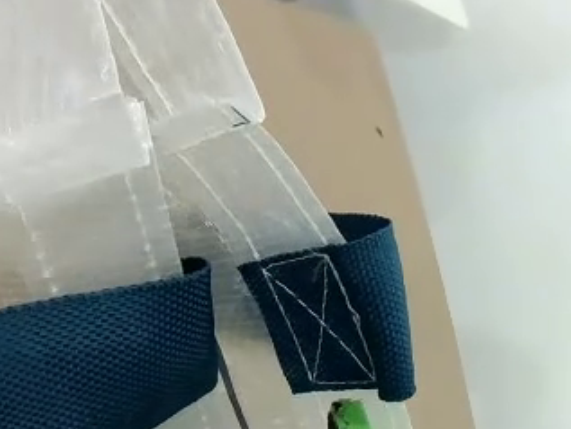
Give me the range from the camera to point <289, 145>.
57 cm

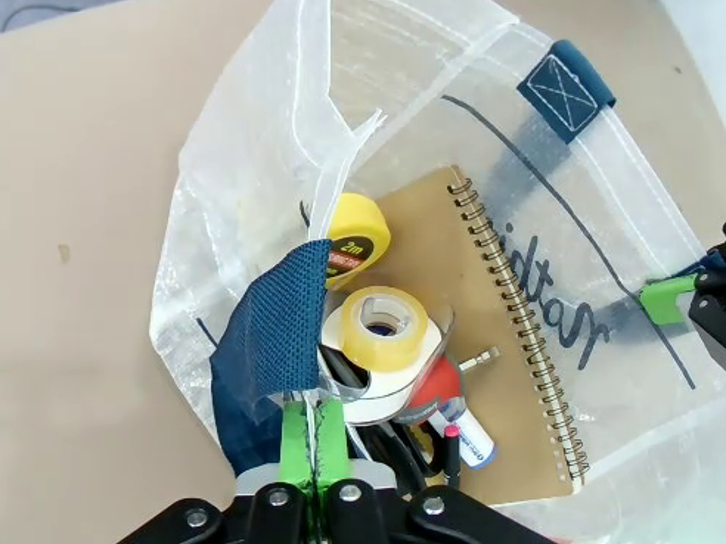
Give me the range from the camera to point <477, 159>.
20 cm

